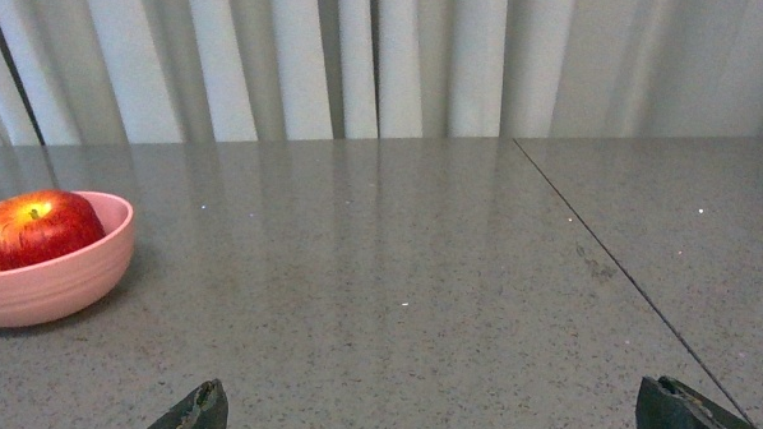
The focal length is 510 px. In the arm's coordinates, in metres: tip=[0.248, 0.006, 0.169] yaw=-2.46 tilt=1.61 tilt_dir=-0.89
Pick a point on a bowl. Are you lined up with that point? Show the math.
Bowl: at (50, 285)
Where the gripper would land, going straight down: below the image
Gap right in the image ≈ -0.195 m
Gap up in the image ≈ 0.170 m
Image right, in the arm's axes = (cos(yaw), sin(yaw)) = (cos(-2.46), sin(-2.46)) = (-0.777, -0.630)
Image up, in the arm's axes = (-sin(yaw), cos(yaw)) = (0.630, -0.777)
Move = gap right · image right + gap up · image up = -0.195 · (-0.777, -0.630) + 0.170 · (0.630, -0.777) = (0.259, -0.009) m
New position = tip + move = (0.248, 0.006) + (0.259, -0.009) = (0.507, -0.003) m
Distance to move = √(0.259² + (-0.009)²) = 0.259 m
Lined up (within 0.02 m)? 0.259 ≥ 0.02, so no
